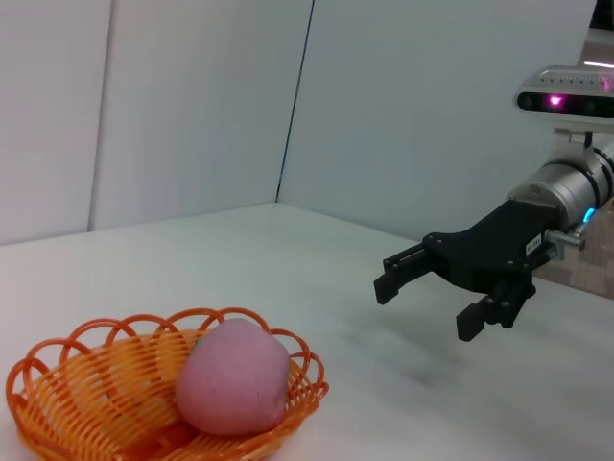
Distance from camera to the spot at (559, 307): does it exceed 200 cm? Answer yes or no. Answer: no
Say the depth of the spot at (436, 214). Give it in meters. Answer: 0.818 m
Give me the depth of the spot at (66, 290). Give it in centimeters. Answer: 45.6 cm
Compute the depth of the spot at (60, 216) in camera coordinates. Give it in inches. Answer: 22.1 in
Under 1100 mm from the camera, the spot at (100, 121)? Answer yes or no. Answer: yes
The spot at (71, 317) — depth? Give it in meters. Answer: 0.415 m
